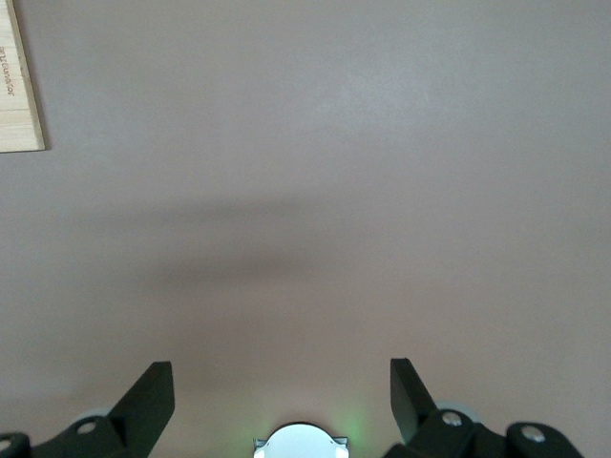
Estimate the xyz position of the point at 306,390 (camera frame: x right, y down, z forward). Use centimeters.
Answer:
(-0.2, 31.0, 71.2)

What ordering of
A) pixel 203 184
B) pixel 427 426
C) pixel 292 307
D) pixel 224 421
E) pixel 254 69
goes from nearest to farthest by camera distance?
pixel 427 426 → pixel 254 69 → pixel 203 184 → pixel 292 307 → pixel 224 421

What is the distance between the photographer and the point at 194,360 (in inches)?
27.66

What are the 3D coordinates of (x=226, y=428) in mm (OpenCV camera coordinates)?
(-163, 400, 739)

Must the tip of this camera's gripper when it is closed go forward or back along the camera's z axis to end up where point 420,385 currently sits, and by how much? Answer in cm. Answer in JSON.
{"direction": "back", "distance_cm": 3.9}

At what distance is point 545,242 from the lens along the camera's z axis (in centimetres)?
62.9

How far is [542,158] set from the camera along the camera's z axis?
59.6cm

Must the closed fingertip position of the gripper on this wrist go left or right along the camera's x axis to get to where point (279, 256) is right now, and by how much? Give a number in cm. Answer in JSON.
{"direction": "left", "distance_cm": 3.9}

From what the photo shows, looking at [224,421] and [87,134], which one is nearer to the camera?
[87,134]

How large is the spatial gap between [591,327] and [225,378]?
2.243 ft

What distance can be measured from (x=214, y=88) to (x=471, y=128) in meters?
0.414

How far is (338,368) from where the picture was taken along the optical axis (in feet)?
2.293

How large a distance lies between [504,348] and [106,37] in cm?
86.1

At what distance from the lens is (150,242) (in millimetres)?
648

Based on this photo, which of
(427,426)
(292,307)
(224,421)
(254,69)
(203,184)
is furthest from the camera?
(224,421)

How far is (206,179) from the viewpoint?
61.9cm

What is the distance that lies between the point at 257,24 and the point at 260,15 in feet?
0.042

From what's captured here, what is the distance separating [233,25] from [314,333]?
53.4cm

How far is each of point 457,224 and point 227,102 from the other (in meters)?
0.431

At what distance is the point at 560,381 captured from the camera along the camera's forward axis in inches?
27.25

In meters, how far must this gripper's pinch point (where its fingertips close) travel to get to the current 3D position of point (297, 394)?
0.609

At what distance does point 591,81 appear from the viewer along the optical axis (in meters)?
0.566

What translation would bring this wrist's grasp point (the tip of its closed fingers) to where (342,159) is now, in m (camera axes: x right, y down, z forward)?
(0.067, -0.175, 0.441)

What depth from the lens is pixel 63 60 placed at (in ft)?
1.896

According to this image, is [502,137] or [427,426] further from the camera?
[502,137]

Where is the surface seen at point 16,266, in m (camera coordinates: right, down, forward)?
(-0.530, 0.066, 0.666)

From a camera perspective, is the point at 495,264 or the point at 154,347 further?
the point at 154,347
